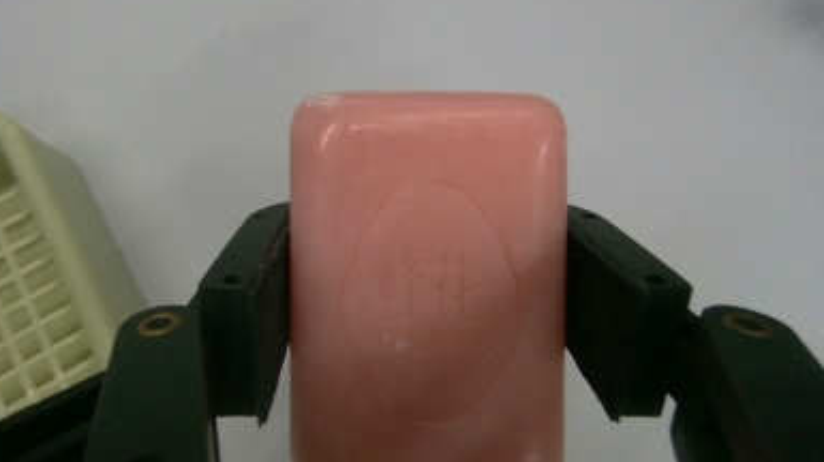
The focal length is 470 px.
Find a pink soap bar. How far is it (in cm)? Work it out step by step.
Location: (429, 172)
Opposite edges: (292, 279), (563, 279)
Apparent size = 563 − 292 = 271 px
True size ≈ 4.9 cm
Distance from the camera = focal length × true size / apparent size = 470 × 4.9 / 271 = 8.5 cm
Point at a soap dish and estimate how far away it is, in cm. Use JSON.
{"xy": [28, 296], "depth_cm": 14.9}
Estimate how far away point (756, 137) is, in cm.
19.5
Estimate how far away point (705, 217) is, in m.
0.182
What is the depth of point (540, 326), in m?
0.082
